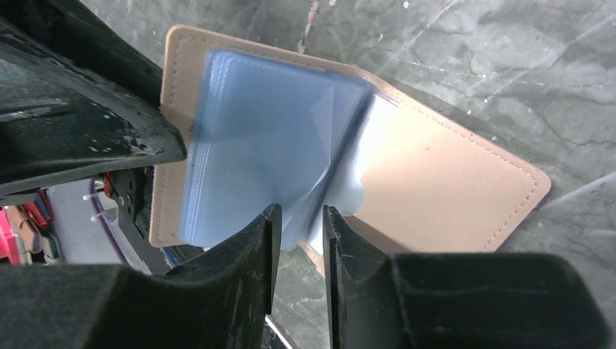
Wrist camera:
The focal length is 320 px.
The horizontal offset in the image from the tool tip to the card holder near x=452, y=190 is 6.0 cm right.
